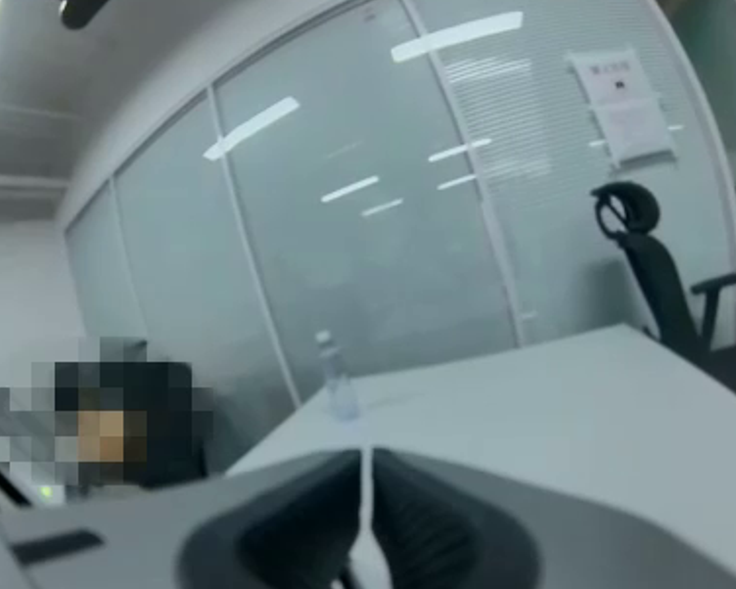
Operator: camera to the spot at x=335, y=333 distance pls
(Unit: feet) Leave out the unit.
Robot: 4.3
Operator: Give the depth of the spot at x=359, y=339 relative to the camera. (Unit: feet) Leave out the unit.
Robot: 4.2
Operator: From this vantage point, how far off is the spot at x=543, y=267 (feet)? Leave out the unit.
Robot: 3.3
Operator: How much distance separates the camera from the spot at x=314, y=312 (feet)? Leave out the unit.
Robot: 4.4
Operator: For the spot at x=547, y=126 and the spot at x=120, y=165, which is farther from the camera?
Robot: spot at x=120, y=165
Operator: Compute the depth of the spot at x=478, y=81 in camera coordinates. (Unit: feet) Leave out the unit.
Robot: 3.2
